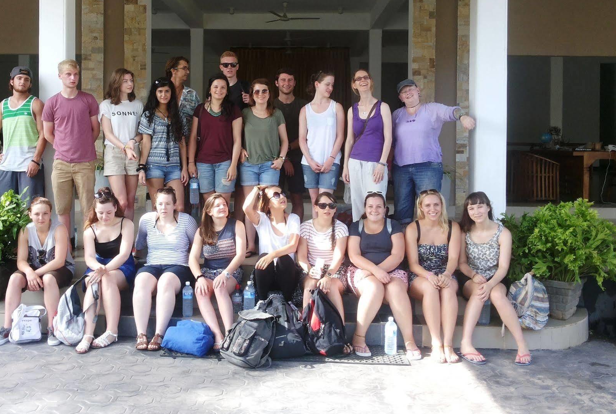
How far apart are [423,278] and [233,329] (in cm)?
129

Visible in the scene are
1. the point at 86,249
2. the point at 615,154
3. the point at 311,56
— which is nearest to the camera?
the point at 86,249

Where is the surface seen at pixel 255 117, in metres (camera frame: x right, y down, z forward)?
(-0.40, -0.68, 4.89)

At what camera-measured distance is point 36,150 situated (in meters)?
4.98

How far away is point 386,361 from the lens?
4020 mm

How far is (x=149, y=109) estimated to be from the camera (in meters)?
4.84

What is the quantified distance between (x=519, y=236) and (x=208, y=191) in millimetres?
2308

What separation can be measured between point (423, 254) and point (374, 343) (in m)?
0.68

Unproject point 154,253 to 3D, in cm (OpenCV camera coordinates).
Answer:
(-107, 32, 448)

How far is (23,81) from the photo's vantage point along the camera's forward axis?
4884 millimetres

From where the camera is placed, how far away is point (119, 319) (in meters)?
4.37

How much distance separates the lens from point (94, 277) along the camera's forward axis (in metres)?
4.22

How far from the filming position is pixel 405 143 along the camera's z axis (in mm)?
4758

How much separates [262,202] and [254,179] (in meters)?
0.38

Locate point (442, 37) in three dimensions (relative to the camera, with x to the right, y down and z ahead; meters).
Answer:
(1.68, -2.13, 8.15)

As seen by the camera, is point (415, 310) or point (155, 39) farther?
point (155, 39)

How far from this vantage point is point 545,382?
146 inches

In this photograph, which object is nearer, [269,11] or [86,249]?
[86,249]

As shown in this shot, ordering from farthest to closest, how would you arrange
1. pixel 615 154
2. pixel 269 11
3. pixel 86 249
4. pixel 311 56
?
pixel 311 56, pixel 269 11, pixel 615 154, pixel 86 249

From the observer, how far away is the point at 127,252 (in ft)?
14.4

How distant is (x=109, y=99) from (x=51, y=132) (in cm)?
50

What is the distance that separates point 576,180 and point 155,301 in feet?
24.6

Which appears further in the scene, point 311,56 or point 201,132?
point 311,56
